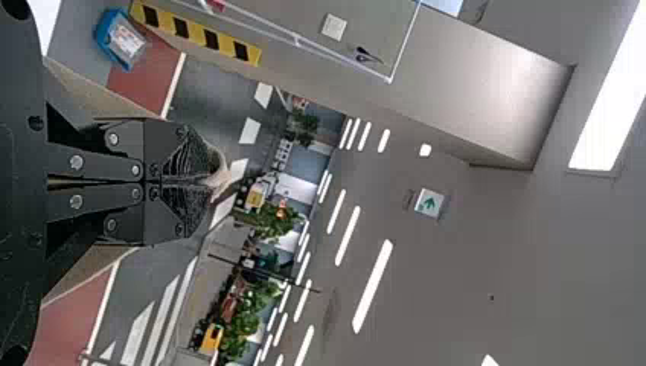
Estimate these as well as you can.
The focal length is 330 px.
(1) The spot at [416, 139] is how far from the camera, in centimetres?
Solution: 271.5 centimetres
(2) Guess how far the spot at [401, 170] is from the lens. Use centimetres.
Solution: 480.7 centimetres
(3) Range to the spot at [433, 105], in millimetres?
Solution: 2058 millimetres
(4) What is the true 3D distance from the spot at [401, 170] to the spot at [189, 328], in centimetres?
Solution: 655.1 centimetres
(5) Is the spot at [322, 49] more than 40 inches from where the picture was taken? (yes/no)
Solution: yes
